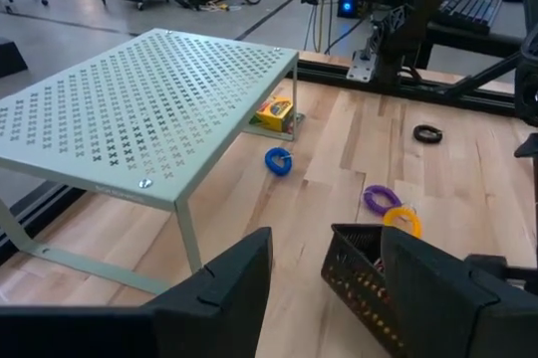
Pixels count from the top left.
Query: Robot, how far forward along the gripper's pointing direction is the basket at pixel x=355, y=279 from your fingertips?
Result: around 6.0 in
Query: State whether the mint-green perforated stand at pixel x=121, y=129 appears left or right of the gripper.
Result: left
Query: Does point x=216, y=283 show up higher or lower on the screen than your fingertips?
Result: lower
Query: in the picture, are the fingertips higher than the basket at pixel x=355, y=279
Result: yes
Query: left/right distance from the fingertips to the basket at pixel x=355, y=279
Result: right: 1.6 in
